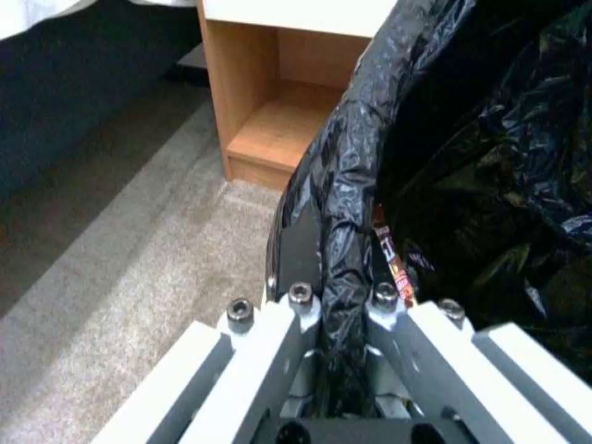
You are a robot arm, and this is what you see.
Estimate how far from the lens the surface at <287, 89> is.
82.0 cm
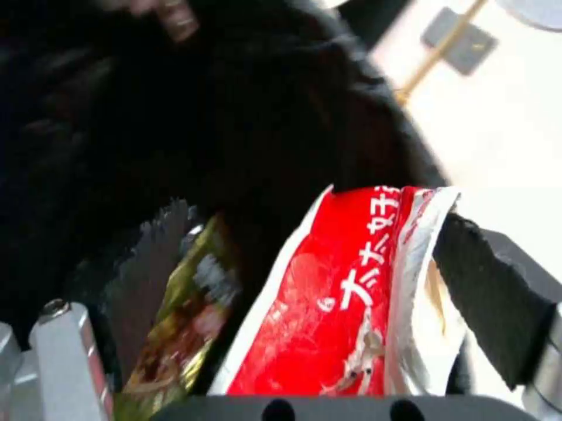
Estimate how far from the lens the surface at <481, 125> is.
72.7 cm
